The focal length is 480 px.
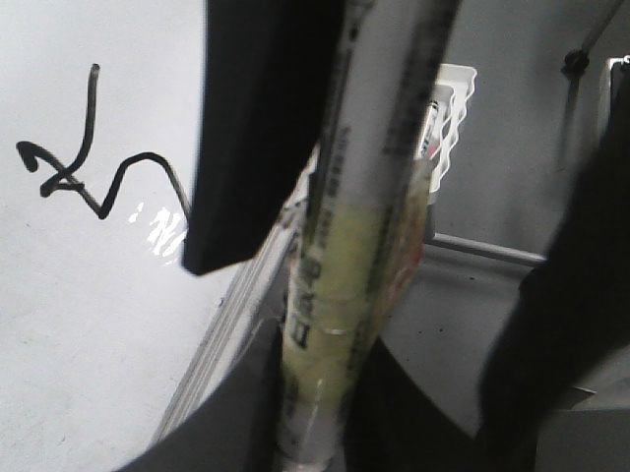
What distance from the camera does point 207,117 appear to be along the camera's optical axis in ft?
0.237

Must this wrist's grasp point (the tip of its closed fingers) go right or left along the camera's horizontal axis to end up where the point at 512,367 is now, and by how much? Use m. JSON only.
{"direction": "right", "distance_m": 0.028}

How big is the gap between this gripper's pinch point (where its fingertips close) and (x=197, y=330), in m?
0.138

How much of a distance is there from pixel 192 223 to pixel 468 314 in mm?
1167

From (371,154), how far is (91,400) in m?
0.192

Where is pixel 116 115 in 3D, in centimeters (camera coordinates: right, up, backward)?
(-9.9, 5.0, -24.2)

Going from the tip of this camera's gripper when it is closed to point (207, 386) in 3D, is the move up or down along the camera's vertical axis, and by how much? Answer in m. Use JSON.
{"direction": "down", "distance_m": 0.048}

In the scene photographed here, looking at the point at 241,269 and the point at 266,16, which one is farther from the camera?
the point at 241,269

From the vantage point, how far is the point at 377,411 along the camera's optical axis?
0.248 ft

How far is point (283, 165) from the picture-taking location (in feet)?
0.259

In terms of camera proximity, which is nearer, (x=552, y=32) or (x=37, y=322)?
(x=37, y=322)

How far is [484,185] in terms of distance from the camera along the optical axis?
1252mm

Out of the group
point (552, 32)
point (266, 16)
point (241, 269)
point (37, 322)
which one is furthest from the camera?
point (552, 32)

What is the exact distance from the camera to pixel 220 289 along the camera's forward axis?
250 mm

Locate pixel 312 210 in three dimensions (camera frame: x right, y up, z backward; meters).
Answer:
(-0.001, 0.001, -0.082)

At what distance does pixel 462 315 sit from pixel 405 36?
1173 mm

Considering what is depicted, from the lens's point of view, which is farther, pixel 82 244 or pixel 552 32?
pixel 552 32

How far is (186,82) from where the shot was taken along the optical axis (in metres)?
0.266

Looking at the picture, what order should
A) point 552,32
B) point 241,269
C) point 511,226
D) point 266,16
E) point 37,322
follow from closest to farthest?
point 266,16
point 37,322
point 241,269
point 511,226
point 552,32

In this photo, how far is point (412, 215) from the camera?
9.5 centimetres

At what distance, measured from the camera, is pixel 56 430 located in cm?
20.1

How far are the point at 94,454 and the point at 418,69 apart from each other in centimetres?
21.2

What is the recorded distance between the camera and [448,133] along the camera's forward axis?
49.7 centimetres

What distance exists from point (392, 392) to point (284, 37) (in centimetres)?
5.8

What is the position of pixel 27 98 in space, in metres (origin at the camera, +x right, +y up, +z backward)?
(-0.131, 0.053, -0.222)

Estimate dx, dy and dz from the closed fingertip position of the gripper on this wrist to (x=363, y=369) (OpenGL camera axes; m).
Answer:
(0.009, 0.005, 0.028)
